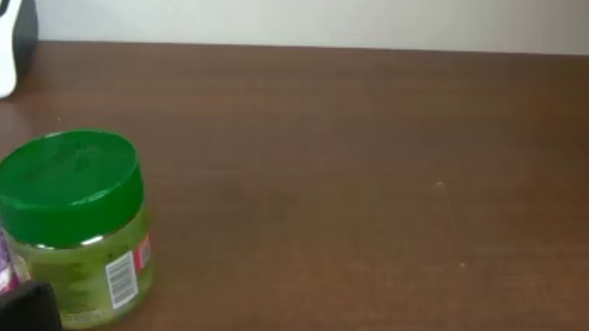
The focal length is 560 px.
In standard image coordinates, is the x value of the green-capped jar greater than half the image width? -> no
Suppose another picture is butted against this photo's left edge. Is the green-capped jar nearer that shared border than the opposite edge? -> yes
